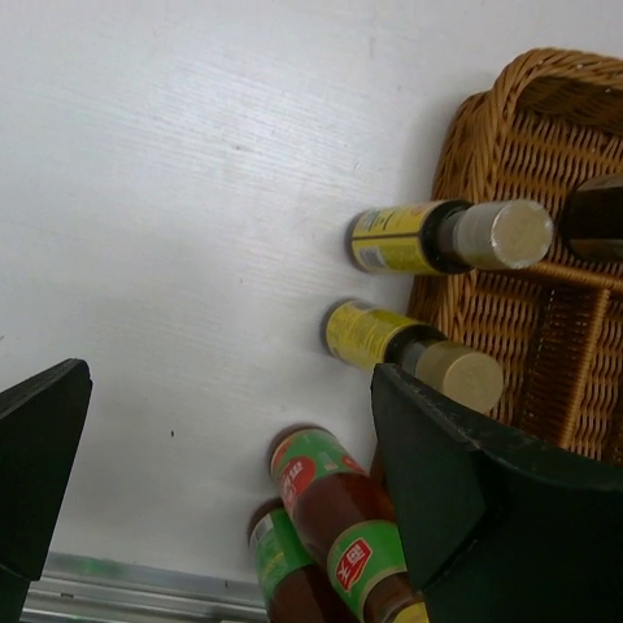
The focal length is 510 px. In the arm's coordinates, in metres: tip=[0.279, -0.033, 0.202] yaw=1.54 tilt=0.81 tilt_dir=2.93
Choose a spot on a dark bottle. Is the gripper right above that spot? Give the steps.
Dark bottle: pixel (295, 584)
Spot straight below the gripper: (187, 316)
Error right in the picture ≈ 0.050 m
Error up in the picture ≈ -0.141 m
Picture right, in the arm's axes = (cos(yaw), sin(yaw)) = (cos(1.54), sin(1.54)) = (0.031, 1.000)
Picture up, in the arm's axes = (-sin(yaw), cos(yaw)) = (-1.000, 0.031)
Move = error right × picture right + error up × picture up = 0.050 × (0.031, 1.000) + (-0.141) × (-1.000, 0.031) = (0.143, 0.046) m
Target = tip + move = (0.279, -0.033) + (0.143, 0.046) = (0.422, 0.013) m
Length of the move = √(0.143² + 0.046²) = 0.150 m
Lined up (within 0.02 m)? 0.150 ≥ 0.02, so no
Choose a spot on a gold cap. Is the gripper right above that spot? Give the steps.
Gold cap: pixel (458, 370)
Spot straight below the gripper: (187, 316)
Error right in the picture ≈ 0.099 m
Error up in the picture ≈ -0.011 m
Picture right, in the arm's axes = (cos(yaw), sin(yaw)) = (cos(1.54), sin(1.54)) = (0.031, 1.000)
Picture up, in the arm's axes = (-sin(yaw), cos(yaw)) = (-1.000, 0.031)
Move = error right × picture right + error up × picture up = 0.099 × (0.031, 1.000) + (-0.011) × (-1.000, 0.031) = (0.014, 0.099) m
Target = tip + move = (0.279, -0.033) + (0.014, 0.099) = (0.293, 0.066) m
Length of the move = √(0.014² + 0.099²) = 0.100 m
Lined up (within 0.02 m)? 0.100 ≥ 0.02, so no
